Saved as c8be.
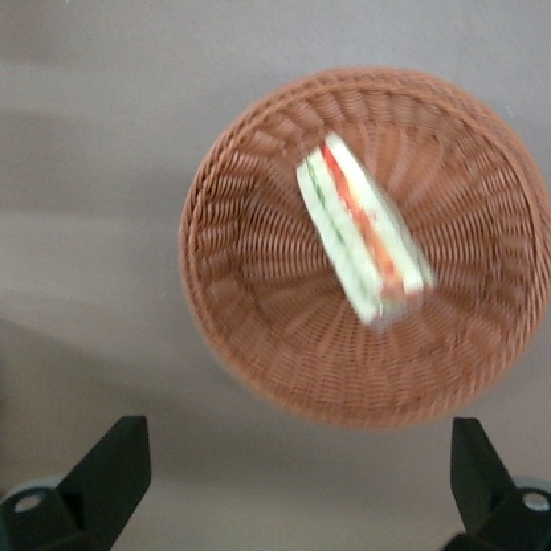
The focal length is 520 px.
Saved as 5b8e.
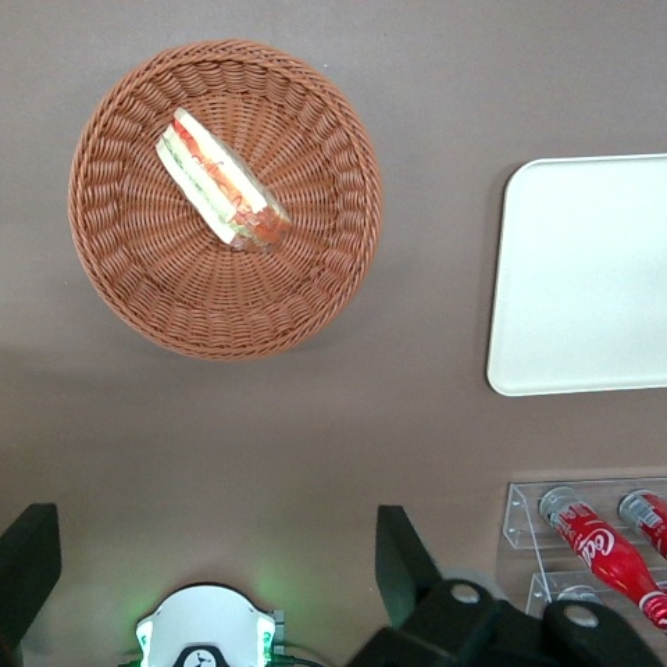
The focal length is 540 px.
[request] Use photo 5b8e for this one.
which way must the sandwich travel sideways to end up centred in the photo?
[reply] right
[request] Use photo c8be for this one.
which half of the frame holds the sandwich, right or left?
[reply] right
